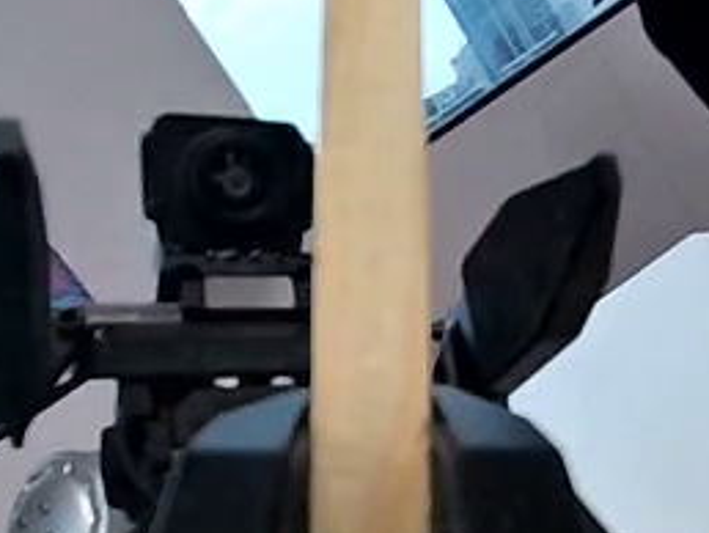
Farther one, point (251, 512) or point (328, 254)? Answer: point (328, 254)
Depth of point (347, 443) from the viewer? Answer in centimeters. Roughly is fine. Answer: 8 cm
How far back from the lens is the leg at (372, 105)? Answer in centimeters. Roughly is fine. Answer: 10 cm
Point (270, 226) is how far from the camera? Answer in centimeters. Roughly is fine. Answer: 23 cm
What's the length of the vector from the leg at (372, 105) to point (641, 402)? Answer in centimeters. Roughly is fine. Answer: 56 cm
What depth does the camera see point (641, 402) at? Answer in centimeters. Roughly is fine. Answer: 61 cm
